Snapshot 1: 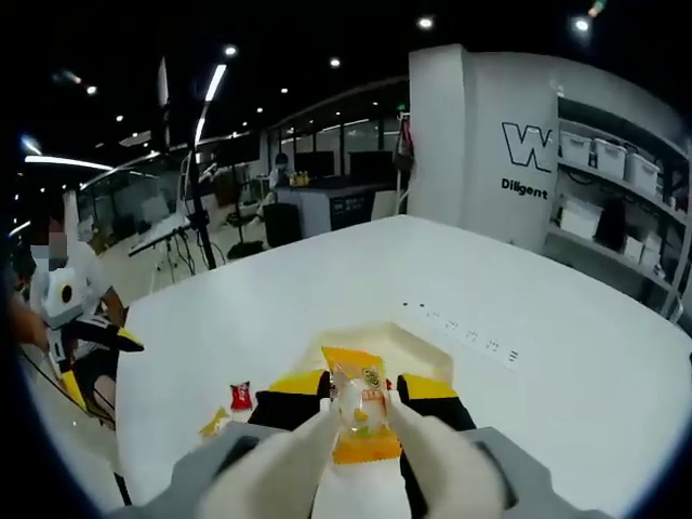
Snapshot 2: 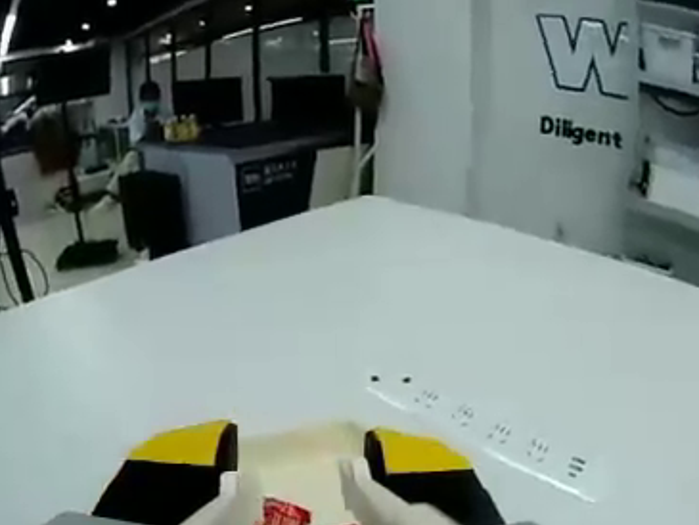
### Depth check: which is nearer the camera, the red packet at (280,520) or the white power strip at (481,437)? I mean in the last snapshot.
red packet

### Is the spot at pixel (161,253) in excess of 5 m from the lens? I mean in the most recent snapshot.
No.

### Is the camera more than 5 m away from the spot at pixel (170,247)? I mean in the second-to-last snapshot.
No.

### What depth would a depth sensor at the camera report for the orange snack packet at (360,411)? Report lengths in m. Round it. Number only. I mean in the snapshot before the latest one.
0.1

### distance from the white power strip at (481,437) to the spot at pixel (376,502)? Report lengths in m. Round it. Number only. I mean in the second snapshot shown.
0.3

